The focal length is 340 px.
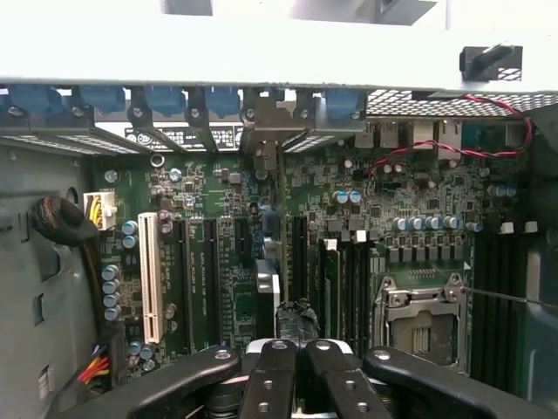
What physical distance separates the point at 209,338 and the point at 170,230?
3.26 inches

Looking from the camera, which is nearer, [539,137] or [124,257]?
[124,257]

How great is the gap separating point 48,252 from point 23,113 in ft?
0.300

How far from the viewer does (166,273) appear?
9.32 inches

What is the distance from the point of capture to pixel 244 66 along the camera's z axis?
8.8 cm

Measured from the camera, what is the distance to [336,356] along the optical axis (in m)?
0.104

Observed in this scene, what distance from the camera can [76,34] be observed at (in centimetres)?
8.2

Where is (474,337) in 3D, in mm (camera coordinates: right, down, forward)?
(156, 99, 271)

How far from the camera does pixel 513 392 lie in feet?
0.913

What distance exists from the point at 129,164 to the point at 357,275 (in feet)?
0.582

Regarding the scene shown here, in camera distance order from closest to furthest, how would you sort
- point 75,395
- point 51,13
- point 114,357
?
point 51,13 < point 75,395 < point 114,357

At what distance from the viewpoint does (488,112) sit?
0.206 meters

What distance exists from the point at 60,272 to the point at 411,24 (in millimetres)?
293

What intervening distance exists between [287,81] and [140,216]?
6.42 inches

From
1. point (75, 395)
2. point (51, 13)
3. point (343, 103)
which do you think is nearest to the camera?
point (51, 13)

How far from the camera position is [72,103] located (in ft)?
0.392

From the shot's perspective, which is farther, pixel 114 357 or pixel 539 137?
pixel 539 137

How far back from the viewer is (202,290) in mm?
241

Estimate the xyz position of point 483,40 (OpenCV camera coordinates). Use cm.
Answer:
(5.8, -4.9, 9.6)

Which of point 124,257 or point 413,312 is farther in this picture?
point 413,312

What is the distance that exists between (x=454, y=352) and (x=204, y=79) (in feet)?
0.920

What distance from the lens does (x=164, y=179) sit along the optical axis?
0.232 meters

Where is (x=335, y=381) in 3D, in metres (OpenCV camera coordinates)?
(0.015, 0.043, 0.087)
